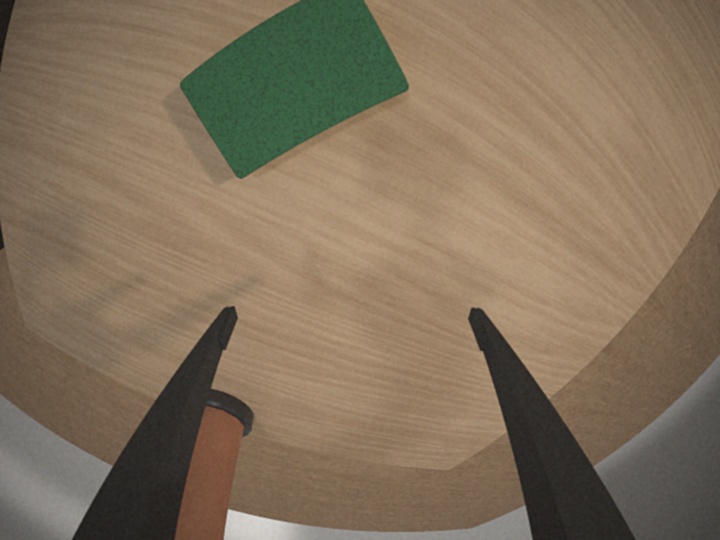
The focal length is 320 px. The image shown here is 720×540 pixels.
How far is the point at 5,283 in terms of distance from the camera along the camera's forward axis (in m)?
1.10

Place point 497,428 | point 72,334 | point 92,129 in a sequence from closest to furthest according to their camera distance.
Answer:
point 92,129 → point 72,334 → point 497,428

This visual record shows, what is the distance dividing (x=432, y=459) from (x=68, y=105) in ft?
2.03

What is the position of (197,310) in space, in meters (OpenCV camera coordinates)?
(-0.145, 0.036, 0.258)

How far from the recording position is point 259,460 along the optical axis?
6.533ft

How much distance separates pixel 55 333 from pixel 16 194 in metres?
0.20

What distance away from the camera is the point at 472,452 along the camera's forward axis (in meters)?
0.43

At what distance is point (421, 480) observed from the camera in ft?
7.42

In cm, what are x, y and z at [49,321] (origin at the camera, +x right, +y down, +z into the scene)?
(-40.7, 6.7, 27.2)

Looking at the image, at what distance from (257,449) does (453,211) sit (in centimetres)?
223.9

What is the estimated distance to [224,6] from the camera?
0.13 m

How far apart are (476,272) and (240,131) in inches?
7.77

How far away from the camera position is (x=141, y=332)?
0.28m

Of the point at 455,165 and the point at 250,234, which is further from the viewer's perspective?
the point at 250,234

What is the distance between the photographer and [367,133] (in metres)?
0.18

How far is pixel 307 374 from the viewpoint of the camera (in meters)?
0.30

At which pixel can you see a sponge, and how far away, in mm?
[292,80], 145 mm
